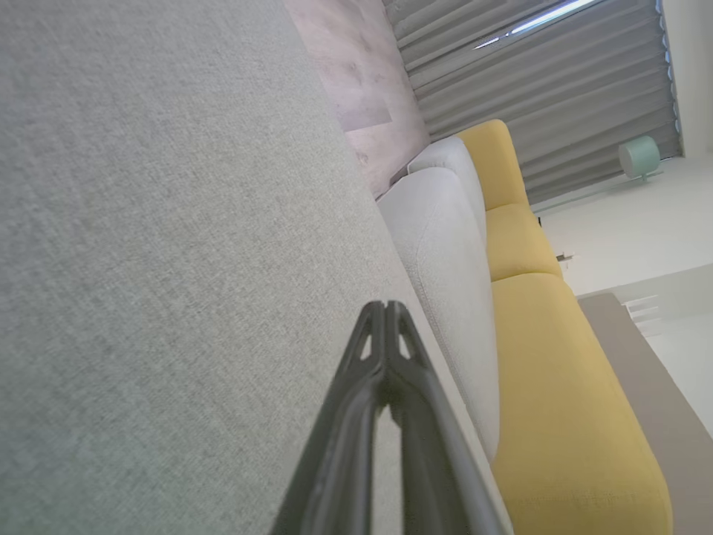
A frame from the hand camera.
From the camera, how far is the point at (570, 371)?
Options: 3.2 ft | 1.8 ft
3.2 ft
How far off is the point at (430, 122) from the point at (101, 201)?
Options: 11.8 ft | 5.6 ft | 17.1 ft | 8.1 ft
11.8 ft
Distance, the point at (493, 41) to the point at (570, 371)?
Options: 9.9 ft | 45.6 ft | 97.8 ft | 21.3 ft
9.9 ft
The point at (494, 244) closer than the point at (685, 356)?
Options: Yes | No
No
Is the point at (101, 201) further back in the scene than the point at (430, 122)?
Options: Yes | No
No
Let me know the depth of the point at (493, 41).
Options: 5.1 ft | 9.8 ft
9.8 ft
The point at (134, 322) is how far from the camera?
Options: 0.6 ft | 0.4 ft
0.4 ft
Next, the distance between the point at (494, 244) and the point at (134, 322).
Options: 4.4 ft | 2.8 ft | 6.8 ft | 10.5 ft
6.8 ft
